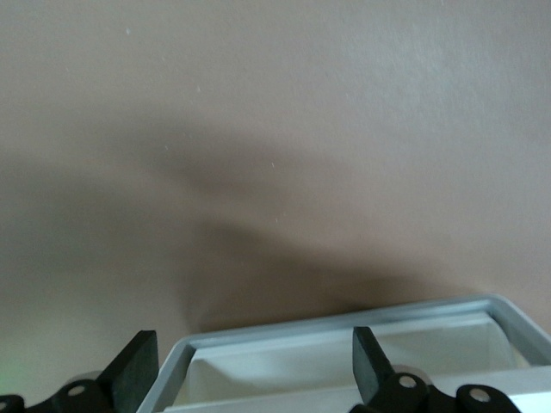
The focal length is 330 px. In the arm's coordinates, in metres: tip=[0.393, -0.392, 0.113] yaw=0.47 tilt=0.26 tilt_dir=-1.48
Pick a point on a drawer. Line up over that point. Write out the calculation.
Drawer: pixel (345, 353)
Spot straight below the gripper: (279, 240)
Gap right in the picture ≈ 0.055 m
Gap up in the picture ≈ -0.084 m
Picture right, in the arm's axes = (cos(yaw), sin(yaw)) = (cos(0.47), sin(0.47)) = (0.892, 0.453)
Picture up, in the arm's axes = (-sin(yaw), cos(yaw)) = (-0.453, 0.892)
Move = gap right · picture right + gap up · picture up = 0.055 · (0.892, 0.453) + (-0.084) · (-0.453, 0.892) = (0.087, -0.050) m
New position = tip + move = (0.393, -0.392) + (0.087, -0.050) = (0.480, -0.442) m
Length of the move = √(0.087² + (-0.050)²) = 0.100 m
Already lined up (within 0.02 m)? 0.100 ≥ 0.02, so no
